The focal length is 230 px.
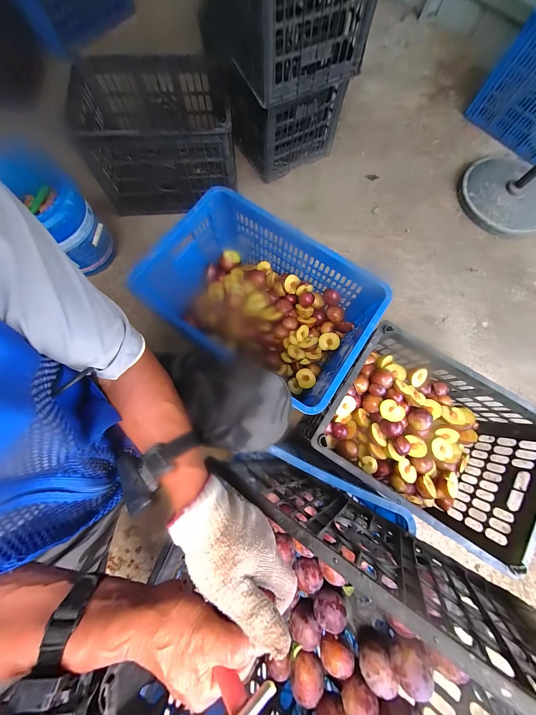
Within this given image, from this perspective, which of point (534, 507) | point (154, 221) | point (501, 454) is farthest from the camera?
point (154, 221)

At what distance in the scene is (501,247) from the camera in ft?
3.374

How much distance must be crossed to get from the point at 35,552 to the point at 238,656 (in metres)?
0.224

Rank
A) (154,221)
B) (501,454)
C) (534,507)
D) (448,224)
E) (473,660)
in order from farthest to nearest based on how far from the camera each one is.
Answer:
(448,224) > (154,221) > (501,454) > (534,507) > (473,660)

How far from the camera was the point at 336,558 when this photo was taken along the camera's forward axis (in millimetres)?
256

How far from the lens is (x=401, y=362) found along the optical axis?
2.175 feet

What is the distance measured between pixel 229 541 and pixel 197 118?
121.7cm

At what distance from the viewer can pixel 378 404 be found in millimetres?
640

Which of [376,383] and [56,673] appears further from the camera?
[376,383]

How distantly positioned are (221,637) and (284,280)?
27.96 inches

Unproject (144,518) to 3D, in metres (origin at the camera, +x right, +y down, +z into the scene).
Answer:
(-0.386, 0.501, 0.716)

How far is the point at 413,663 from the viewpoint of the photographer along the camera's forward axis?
0.335 meters

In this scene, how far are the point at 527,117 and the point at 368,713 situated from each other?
2124mm

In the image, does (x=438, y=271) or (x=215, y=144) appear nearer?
(x=215, y=144)

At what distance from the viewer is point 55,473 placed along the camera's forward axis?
0.796ft

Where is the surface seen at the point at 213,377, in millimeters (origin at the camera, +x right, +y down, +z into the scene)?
(-70, 25, 298)

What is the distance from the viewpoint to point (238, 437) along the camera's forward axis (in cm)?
28.5

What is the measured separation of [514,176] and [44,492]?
1.926 meters

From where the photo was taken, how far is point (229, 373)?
0.965 ft

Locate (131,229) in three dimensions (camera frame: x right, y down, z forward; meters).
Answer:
(-0.526, -0.494, 0.886)

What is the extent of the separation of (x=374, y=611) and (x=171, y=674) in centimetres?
40.2

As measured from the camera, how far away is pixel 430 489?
0.596 metres

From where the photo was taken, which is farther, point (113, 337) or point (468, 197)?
point (468, 197)
